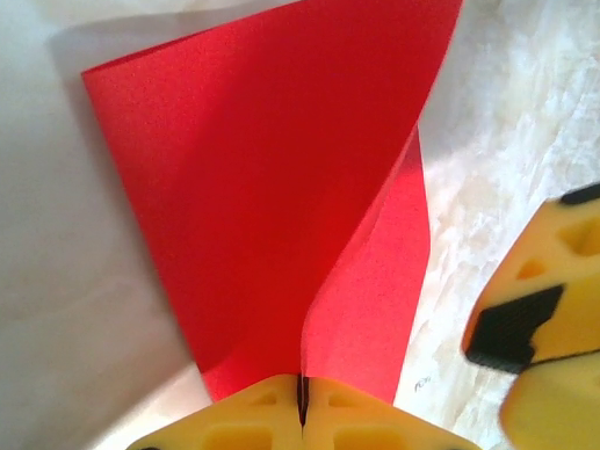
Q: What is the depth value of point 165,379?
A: 9.6 centimeters
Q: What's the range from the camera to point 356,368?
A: 14.9 centimeters
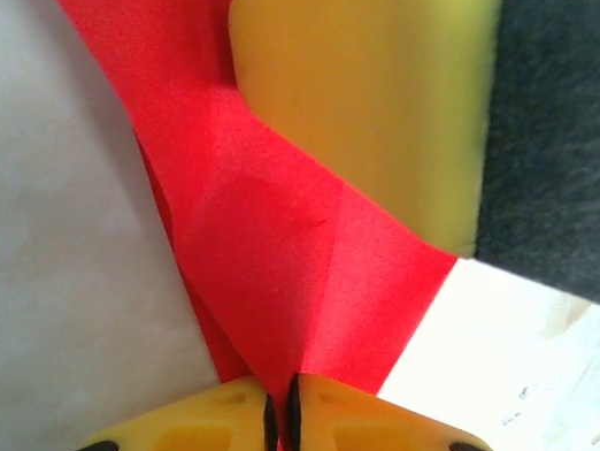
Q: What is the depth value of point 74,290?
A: 6.5 centimeters
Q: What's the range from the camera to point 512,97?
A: 3.7 centimeters
